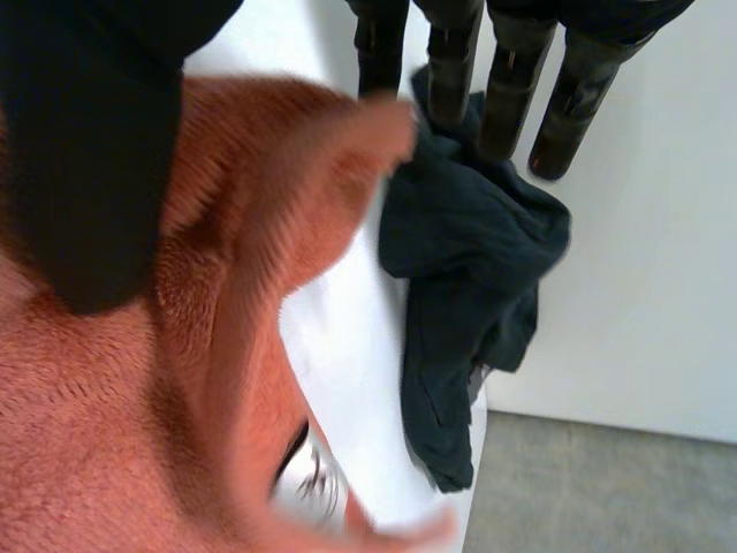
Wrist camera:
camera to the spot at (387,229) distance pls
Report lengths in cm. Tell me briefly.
The depth of the spot at (387,229) is 33.0 cm.

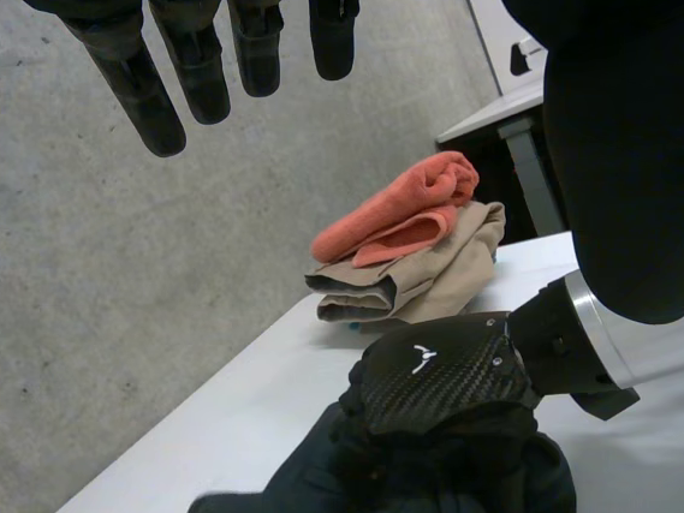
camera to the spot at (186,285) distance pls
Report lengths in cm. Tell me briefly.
The depth of the spot at (186,285) is 82.6 cm.

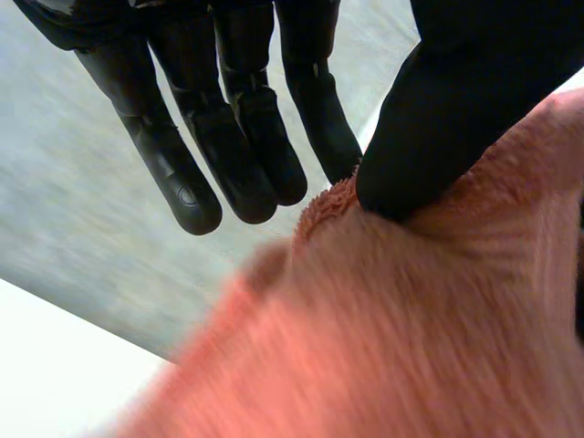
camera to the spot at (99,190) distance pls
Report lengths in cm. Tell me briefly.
The depth of the spot at (99,190) is 43.1 cm.

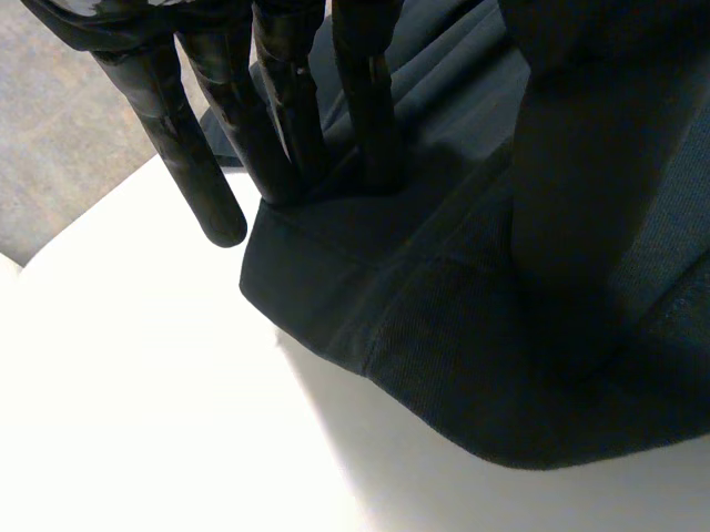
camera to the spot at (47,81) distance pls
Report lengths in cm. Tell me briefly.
The depth of the spot at (47,81) is 58.8 cm.

